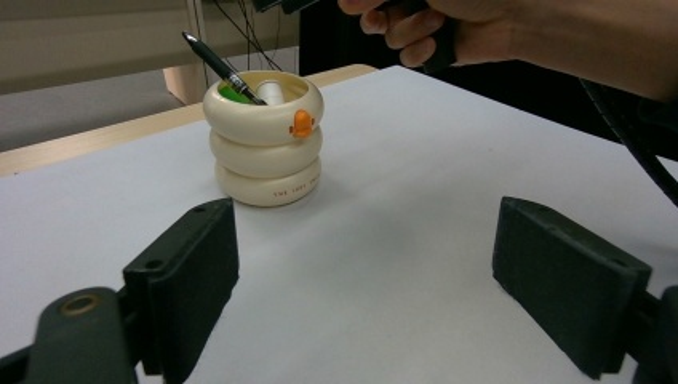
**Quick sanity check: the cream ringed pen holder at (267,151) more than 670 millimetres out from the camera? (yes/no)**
No

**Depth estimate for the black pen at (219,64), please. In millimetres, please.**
~300 millimetres

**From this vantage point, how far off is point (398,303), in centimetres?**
~25.1 centimetres

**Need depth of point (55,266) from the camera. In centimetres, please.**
~25.4 centimetres

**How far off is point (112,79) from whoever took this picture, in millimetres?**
~2270 millimetres

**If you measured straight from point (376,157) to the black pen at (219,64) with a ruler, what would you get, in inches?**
~7.7 inches

